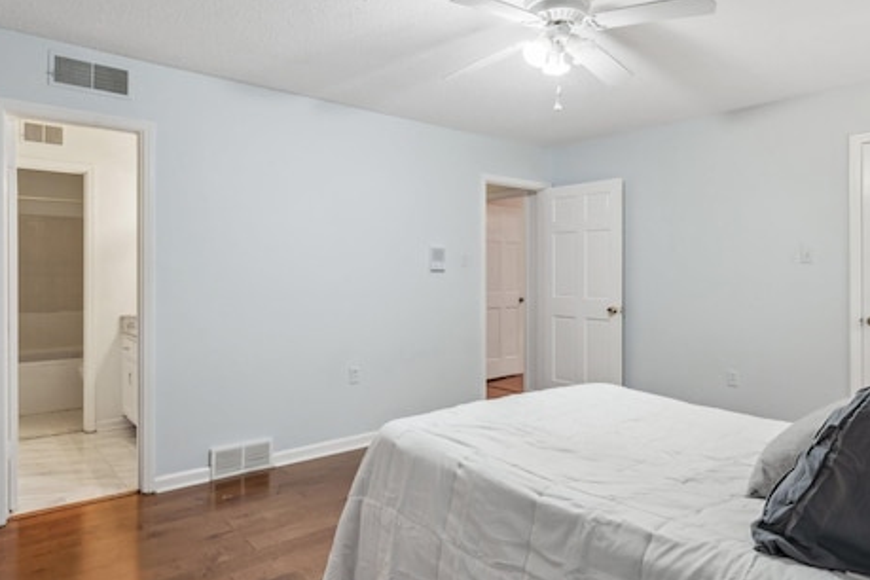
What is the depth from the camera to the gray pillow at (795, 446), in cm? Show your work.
Edges: (844, 398), (758, 498)
Actual span parallel to the image plane ≈ 34.2 cm
Span in the image = √((844 − 758)² + (498 − 398)²) = 132 px
Focal length ≈ 560 px
Depth = focal length × actual span / span in the image = 560 × 34.2 / 132 = 145.1 cm
